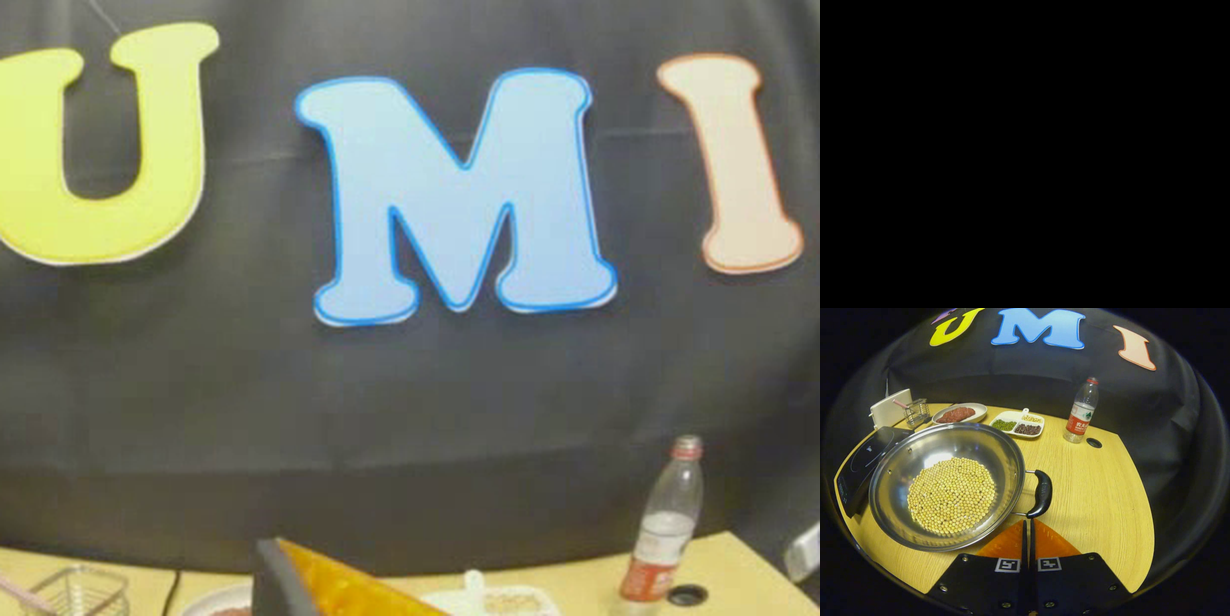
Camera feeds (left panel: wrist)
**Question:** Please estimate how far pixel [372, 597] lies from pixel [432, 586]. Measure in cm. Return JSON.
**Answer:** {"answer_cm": 71.5}

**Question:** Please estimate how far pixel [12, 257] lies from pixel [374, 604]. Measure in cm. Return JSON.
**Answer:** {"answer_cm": 80.3}

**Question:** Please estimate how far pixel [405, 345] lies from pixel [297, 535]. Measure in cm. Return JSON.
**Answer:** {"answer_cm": 30.8}

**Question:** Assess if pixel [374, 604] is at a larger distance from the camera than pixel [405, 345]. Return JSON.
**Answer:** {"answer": false}

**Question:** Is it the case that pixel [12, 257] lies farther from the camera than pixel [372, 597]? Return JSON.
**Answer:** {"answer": true}

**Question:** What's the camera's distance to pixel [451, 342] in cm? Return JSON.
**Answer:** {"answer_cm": 79.8}

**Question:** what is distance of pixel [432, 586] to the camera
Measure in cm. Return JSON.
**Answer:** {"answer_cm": 76.3}

